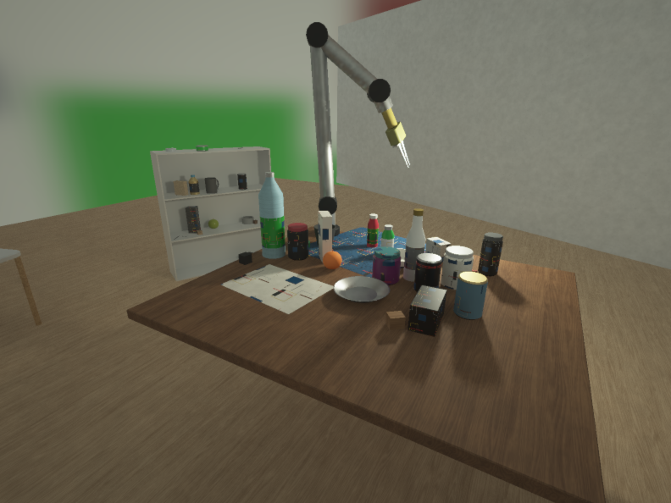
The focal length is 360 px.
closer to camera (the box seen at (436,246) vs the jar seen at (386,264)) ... jar
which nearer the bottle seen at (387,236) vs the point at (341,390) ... point at (341,390)
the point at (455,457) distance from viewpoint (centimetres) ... 59.7
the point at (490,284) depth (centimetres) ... 116.3
